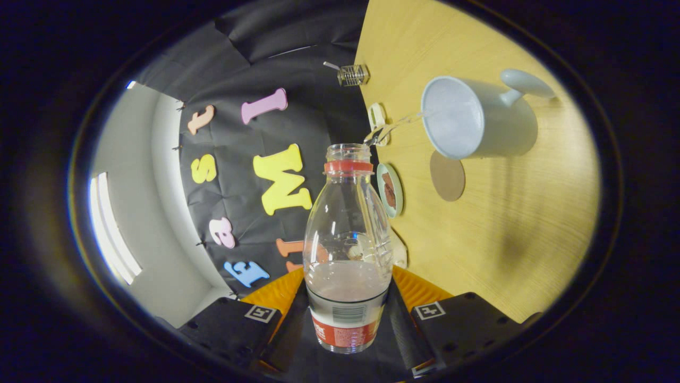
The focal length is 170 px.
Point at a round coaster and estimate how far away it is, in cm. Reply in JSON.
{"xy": [447, 172], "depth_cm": 27.6}
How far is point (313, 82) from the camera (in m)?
0.70
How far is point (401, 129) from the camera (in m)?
0.42
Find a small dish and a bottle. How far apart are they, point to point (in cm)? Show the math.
Small dish: at (385, 169), depth ≈ 56.3 cm
Bottle: at (348, 246), depth ≈ 9.3 cm
Gap in the image plane ≈ 19.4 cm
Depth gap = 56.3 − 9.3 = 47.0 cm
Straight-line distance = √(gap in the image plane² + depth gap²) = √(19.4² + 47.0²) = 50.8 cm
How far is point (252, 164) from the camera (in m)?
0.83
